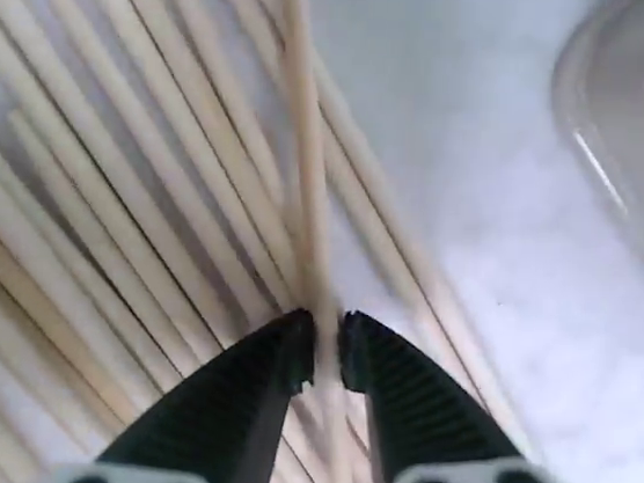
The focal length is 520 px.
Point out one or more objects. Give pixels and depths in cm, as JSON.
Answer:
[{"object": "chopsticks", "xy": [136, 195], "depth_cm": 12.3}]

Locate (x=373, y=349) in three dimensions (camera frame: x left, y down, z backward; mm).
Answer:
(-11, 23, -113)

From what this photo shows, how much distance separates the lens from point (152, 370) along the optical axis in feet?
0.438

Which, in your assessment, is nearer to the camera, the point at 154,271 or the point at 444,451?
the point at 444,451

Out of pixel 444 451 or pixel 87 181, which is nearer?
pixel 444 451

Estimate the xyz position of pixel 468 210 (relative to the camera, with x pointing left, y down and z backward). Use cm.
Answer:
(-3.8, -0.8, -13.7)

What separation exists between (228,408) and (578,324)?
0.349 feet

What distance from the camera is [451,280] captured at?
0.141 meters

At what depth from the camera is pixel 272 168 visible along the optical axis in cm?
12.7

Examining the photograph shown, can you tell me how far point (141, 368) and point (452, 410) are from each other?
0.078 metres

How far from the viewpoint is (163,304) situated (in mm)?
130

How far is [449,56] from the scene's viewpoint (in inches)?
4.97

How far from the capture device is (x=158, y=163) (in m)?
0.122

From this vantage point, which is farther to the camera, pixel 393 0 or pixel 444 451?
pixel 393 0

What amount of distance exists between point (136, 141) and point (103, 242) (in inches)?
0.98

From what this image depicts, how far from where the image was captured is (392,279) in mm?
138

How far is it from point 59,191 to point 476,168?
10.0 centimetres

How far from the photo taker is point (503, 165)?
0.445 feet
